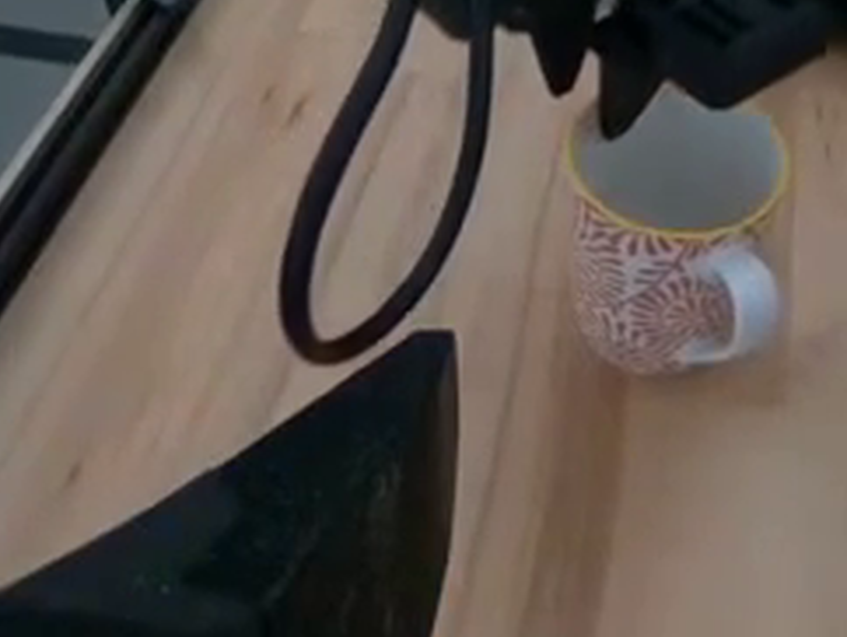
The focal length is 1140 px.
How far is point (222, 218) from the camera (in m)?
0.539
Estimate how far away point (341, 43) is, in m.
0.633
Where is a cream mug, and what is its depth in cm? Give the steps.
Pixel: (680, 302)
Opposite edges: (577, 236), (758, 225)
Apparent size = sqrt((758 - 577)^2 + (236 - 225)^2) = 181 px
True size ≈ 6.9 cm
Distance = focal length * true size / apparent size = 1140 * 6.9 / 181 = 43.5 cm
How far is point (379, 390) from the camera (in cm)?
9.0
